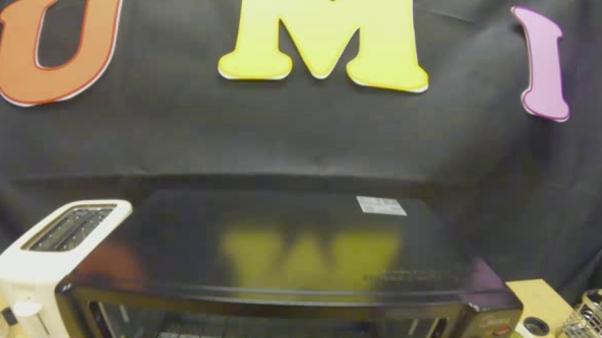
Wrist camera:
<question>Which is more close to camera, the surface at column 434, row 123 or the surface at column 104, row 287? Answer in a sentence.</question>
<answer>Looking at the surface at column 434, row 123 and the surface at column 104, row 287, the camera sits closer to the surface at column 104, row 287.</answer>
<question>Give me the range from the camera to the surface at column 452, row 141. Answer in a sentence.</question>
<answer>The surface at column 452, row 141 sits 0.557 metres from the camera.</answer>
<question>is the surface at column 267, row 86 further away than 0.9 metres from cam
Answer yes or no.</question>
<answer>No</answer>
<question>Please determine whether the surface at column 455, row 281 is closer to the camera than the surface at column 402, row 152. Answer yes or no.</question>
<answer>Yes</answer>
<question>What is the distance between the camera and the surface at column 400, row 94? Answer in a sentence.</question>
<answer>From where the picture was taken, the surface at column 400, row 94 is about 0.539 metres away.</answer>
